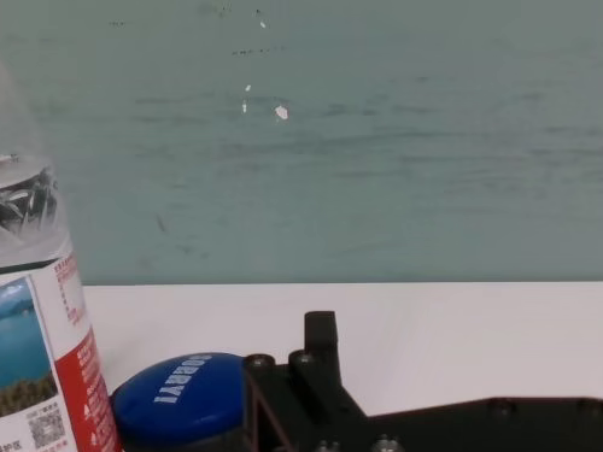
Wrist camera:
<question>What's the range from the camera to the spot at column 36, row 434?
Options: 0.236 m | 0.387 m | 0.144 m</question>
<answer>0.236 m</answer>
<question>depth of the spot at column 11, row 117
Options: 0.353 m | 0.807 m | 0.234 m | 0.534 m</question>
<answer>0.234 m</answer>
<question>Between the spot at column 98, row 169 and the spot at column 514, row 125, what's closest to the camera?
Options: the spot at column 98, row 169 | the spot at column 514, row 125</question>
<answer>the spot at column 514, row 125</answer>
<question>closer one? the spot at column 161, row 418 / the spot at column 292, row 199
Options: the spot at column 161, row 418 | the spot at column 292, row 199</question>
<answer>the spot at column 161, row 418</answer>
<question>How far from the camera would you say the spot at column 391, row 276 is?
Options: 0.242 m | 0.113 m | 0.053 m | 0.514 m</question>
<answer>0.514 m</answer>
